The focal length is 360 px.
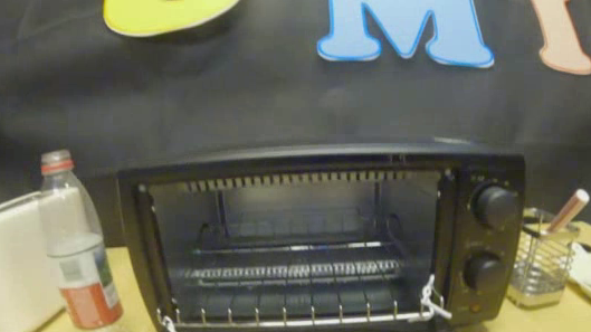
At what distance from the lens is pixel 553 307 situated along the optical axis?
1.030ft

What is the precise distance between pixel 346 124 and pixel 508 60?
1.342 ft

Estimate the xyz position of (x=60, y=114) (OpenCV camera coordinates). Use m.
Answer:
(-0.470, -0.151, 0.615)

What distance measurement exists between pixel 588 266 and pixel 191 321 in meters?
0.543

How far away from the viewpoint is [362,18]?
63.7 centimetres

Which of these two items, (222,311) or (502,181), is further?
(222,311)

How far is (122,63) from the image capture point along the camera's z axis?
0.619 m

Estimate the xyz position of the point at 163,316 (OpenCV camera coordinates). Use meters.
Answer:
(-0.132, 0.161, 0.302)

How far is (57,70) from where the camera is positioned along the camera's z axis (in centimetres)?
60.6

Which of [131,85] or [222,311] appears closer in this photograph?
[222,311]

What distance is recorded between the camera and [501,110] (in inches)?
25.76

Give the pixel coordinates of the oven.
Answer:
(320, 242)

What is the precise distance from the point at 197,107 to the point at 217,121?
48mm

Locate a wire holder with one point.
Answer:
(541,263)

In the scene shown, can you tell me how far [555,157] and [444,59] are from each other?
35.7cm

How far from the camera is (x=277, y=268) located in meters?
0.404

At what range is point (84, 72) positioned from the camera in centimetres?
61.3

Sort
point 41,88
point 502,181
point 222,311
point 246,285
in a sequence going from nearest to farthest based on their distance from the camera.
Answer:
point 502,181 → point 222,311 → point 246,285 → point 41,88

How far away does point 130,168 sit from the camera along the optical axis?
0.286 m
